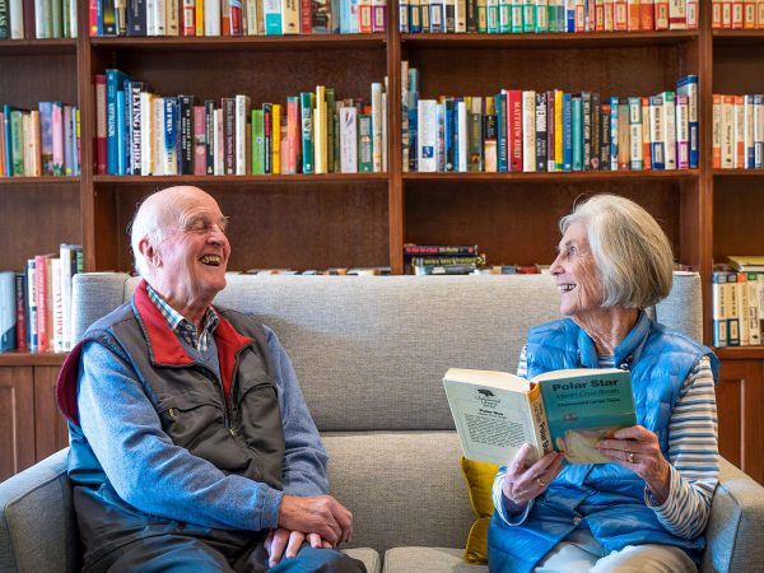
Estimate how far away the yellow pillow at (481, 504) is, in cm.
214.6
